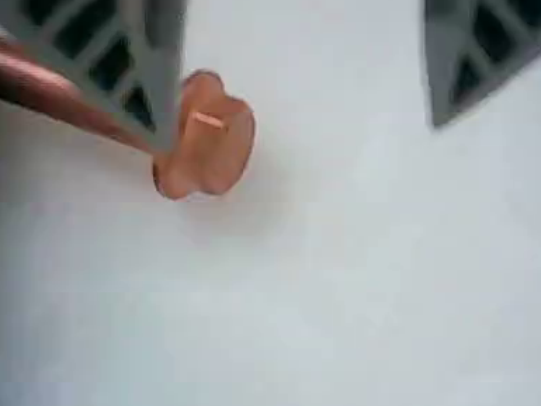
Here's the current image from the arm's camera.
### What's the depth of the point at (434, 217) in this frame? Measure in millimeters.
238 millimeters.

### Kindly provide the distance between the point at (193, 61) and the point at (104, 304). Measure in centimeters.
Estimated: 9.0 centimeters.

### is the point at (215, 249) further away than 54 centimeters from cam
No

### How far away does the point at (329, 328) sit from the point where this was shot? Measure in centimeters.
The camera is 23.6 centimeters from the point at (329, 328).

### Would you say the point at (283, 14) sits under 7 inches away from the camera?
No

